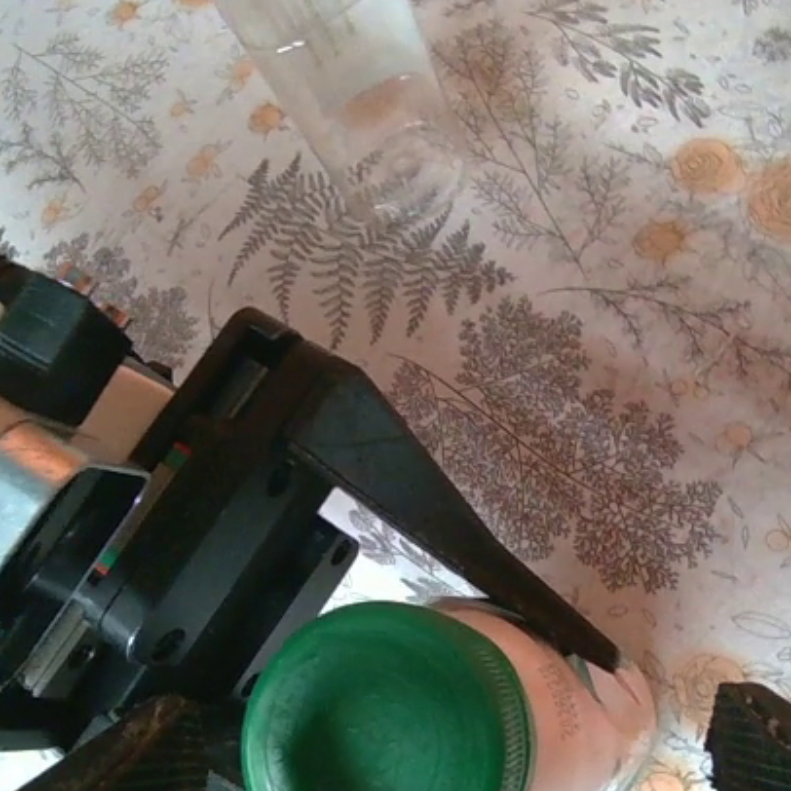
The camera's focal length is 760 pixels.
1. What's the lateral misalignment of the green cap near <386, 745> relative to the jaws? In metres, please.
left 0.009 m
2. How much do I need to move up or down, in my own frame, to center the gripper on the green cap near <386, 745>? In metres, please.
down 0.008 m
